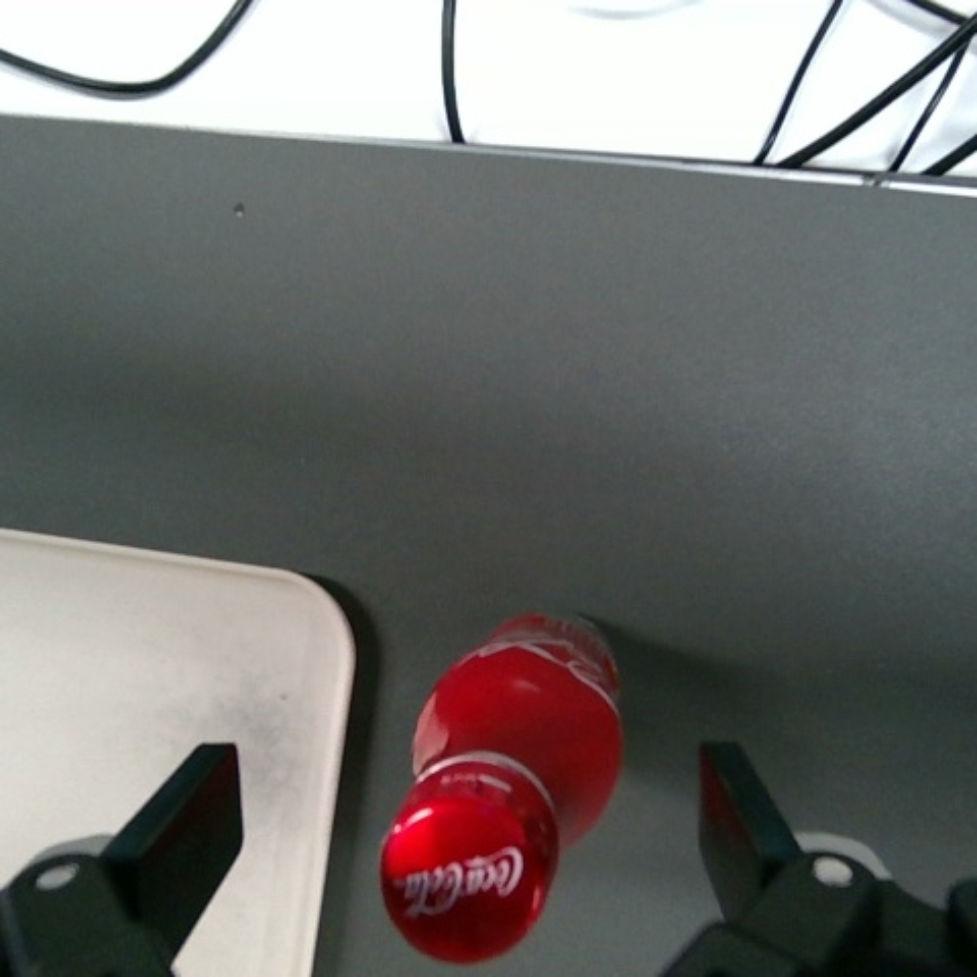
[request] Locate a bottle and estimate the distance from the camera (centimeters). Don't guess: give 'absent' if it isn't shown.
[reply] (461, 811), 12.1 cm
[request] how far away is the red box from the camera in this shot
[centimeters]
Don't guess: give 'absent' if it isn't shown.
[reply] absent
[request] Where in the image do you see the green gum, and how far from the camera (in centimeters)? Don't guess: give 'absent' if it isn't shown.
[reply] absent
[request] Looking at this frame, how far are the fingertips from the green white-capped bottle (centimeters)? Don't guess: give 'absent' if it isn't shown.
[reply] absent
